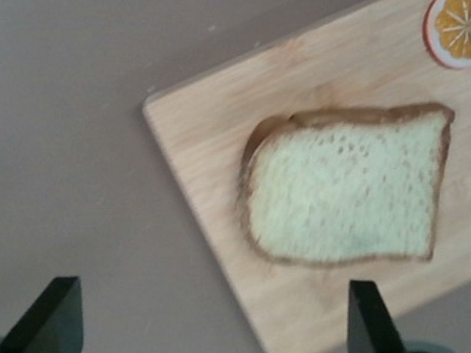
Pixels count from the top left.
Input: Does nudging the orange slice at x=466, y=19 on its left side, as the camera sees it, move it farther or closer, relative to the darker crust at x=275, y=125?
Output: farther
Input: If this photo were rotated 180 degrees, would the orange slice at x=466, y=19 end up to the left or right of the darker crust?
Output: left
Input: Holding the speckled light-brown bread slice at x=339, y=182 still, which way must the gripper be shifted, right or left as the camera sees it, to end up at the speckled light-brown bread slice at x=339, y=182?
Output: right
